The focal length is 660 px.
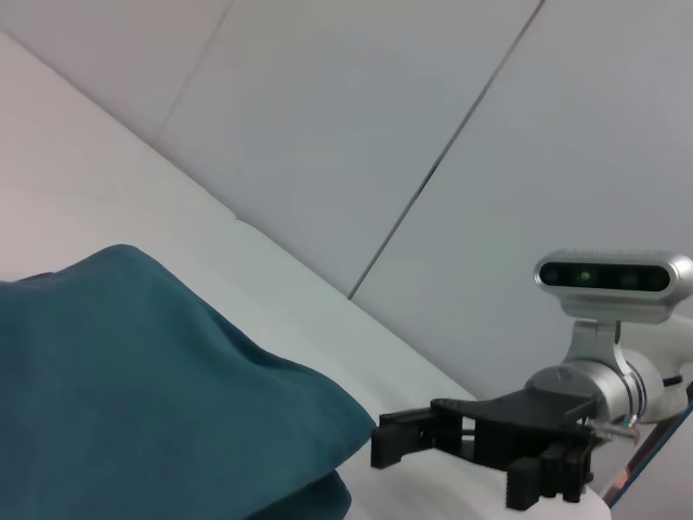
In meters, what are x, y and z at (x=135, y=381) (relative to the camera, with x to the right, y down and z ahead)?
(-0.098, 0.056, 0.319)

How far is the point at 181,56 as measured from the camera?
0.981 m

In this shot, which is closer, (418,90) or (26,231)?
(26,231)

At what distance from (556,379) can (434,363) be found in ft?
1.391

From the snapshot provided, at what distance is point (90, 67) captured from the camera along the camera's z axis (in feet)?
3.391

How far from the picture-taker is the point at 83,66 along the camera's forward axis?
1037 mm

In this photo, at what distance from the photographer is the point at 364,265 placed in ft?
2.932

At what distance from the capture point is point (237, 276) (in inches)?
27.29

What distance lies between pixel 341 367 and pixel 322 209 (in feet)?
1.082

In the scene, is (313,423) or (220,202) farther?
(220,202)

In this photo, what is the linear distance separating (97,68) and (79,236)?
58.5 centimetres

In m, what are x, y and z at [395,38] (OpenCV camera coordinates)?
(0.074, -0.298, 0.873)

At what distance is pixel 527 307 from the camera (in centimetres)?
82.9

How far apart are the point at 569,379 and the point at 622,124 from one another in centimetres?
45.7

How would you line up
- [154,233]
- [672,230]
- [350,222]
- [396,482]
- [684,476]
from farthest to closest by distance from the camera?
[684,476] > [350,222] > [672,230] > [154,233] > [396,482]

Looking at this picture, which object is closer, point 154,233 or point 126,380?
point 126,380

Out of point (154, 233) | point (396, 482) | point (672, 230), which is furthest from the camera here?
point (672, 230)

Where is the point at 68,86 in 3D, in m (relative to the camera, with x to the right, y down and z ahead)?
(-0.411, -0.272, 1.013)

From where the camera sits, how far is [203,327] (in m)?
0.385

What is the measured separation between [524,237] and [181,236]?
16.42 inches

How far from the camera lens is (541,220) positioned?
817mm

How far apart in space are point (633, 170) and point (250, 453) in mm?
640

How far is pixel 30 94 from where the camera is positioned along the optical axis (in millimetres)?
839
